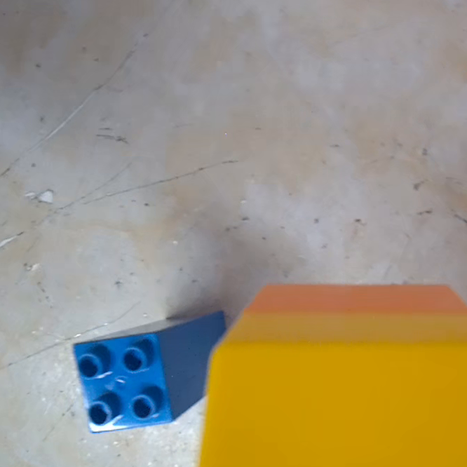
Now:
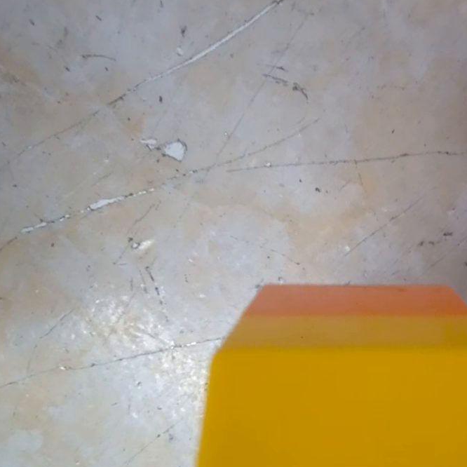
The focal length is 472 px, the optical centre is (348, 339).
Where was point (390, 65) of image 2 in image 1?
[178, 112]
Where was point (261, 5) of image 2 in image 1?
[88, 93]
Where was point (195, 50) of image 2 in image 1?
[51, 129]
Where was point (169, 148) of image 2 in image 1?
[43, 196]
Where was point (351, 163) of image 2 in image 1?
[166, 182]
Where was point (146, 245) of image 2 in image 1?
[36, 266]
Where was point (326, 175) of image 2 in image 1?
[150, 194]
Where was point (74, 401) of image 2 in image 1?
[0, 395]
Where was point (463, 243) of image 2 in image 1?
[257, 223]
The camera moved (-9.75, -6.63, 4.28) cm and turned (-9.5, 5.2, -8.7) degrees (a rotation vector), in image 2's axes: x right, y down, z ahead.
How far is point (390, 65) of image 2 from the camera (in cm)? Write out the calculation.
Same point in image 1: (178, 112)
Lens distortion: small, but non-square pixels can throw off triangulation
Depth ≈ 15.9 cm
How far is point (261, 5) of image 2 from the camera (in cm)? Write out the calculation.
Same point in image 1: (88, 93)
Lens distortion: small, but non-square pixels can throw off triangulation
Depth ≈ 15.4 cm
